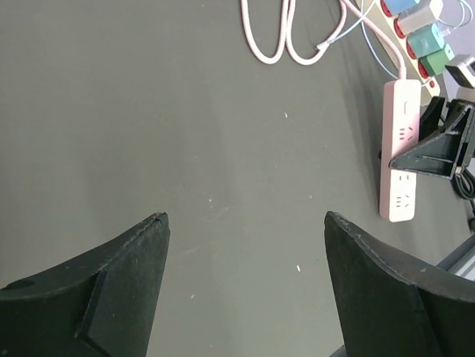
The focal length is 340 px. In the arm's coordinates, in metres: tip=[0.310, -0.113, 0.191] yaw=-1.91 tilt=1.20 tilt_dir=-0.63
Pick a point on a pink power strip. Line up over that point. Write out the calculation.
Pink power strip: at (401, 94)
Where the gripper would land: (123, 238)
Offset right in the picture ~ 0.344 m
Offset up in the picture ~ 0.204 m
Picture right, in the arm's axes = (cos(yaw), sin(yaw)) = (cos(-1.91), sin(-1.91)) = (-0.333, -0.943)
Picture up, in the arm's axes = (-sin(yaw), cos(yaw)) = (0.943, -0.333)
Move = offset right * picture right + offset up * picture up = 0.344 * (-0.333, -0.943) + 0.204 * (0.943, -0.333) = (0.078, -0.392) m
Goal = tip + move = (0.310, -0.113) + (0.078, -0.392) = (0.388, -0.505) m
Length of the move = sqrt(0.078**2 + (-0.392)**2) = 0.400 m
Lined up before the move (within 0.02 m)? 0.400 >= 0.02, so no
